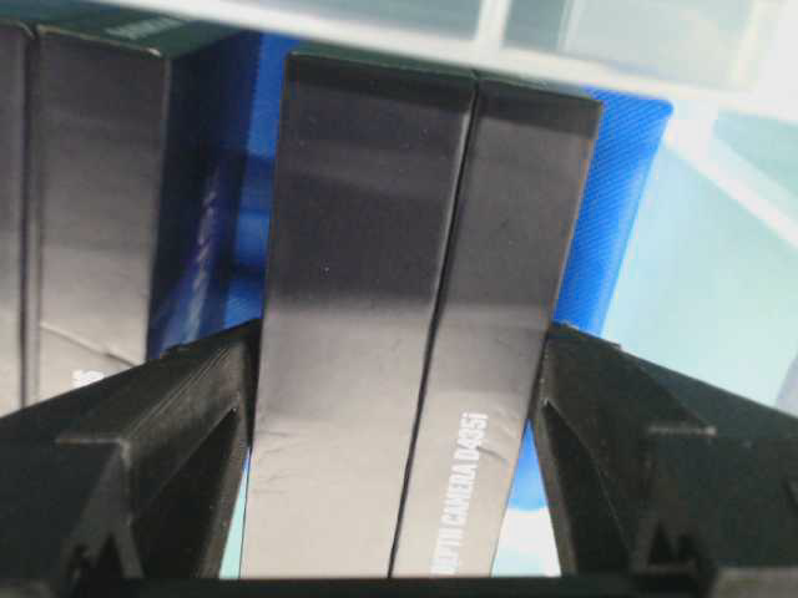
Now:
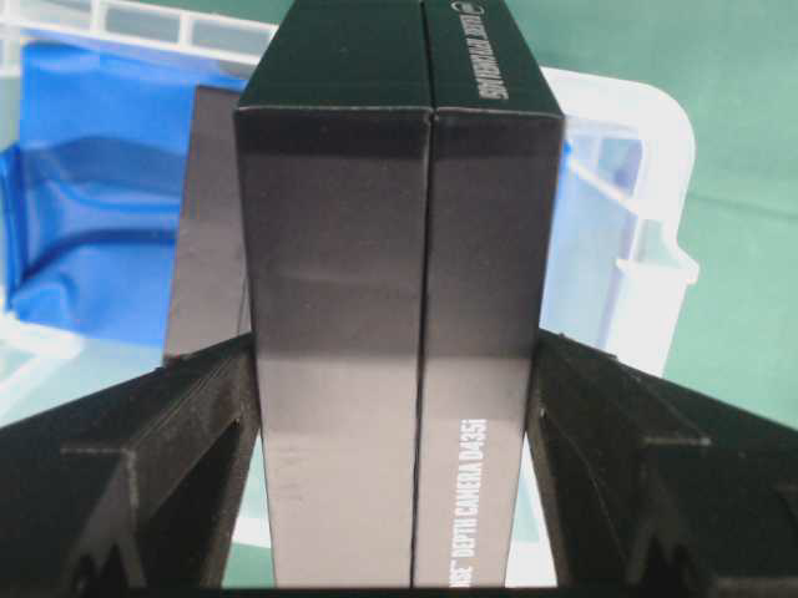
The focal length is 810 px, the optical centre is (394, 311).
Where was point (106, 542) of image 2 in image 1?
on the gripper
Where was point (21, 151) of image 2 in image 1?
out of view
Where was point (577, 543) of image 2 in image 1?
on the gripper
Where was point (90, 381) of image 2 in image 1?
out of view
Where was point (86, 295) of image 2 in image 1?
out of view
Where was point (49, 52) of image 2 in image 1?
out of view
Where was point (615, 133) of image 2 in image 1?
out of view
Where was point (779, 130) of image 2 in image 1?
out of view
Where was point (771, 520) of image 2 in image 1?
on the gripper
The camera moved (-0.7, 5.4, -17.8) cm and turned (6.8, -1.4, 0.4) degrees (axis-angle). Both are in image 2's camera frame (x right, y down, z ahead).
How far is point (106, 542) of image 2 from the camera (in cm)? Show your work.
Match in image 1: it moves with the camera, so can't triangulate
Depth by eye ≈ 8.8 cm
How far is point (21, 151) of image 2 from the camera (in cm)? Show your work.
Match in image 1: out of view, so can't triangulate
Depth by eye ≈ 45.1 cm
